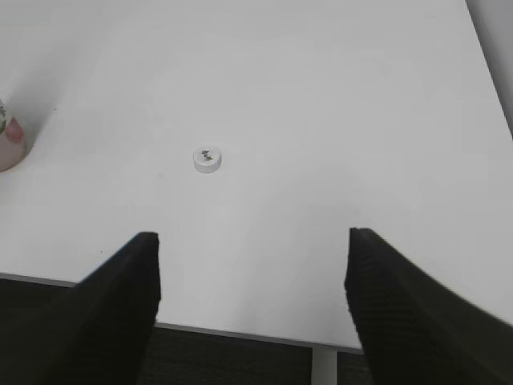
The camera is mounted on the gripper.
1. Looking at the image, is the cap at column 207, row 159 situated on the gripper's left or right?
left
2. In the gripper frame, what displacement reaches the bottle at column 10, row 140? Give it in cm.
left 24.8, down 6.2 and forward 29.7
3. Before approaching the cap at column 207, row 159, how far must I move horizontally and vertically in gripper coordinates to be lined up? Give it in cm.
left 4.6 and down 8.6
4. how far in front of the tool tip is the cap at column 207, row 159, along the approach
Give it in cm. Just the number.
30.1
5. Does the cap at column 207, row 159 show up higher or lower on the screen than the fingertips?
higher
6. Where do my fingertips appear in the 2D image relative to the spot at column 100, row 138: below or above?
below
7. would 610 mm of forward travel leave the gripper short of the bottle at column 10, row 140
no
